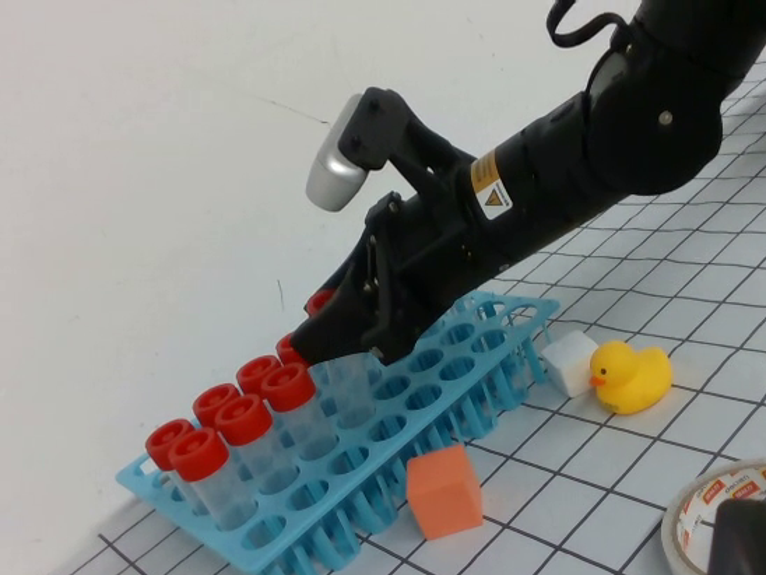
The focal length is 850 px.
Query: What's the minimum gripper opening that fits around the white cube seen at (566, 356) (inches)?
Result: Best guess: 1.3 in.
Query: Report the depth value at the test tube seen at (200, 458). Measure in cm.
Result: About 45.9 cm from the camera.
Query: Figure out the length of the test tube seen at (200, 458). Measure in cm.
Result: It comes to about 5.9 cm.
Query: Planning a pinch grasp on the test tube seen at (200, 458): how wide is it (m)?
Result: I'd say 0.024 m.
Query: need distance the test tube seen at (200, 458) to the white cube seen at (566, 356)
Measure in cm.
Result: My estimate is 23.9 cm.
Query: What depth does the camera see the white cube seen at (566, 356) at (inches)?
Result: It's 22.0 in away.
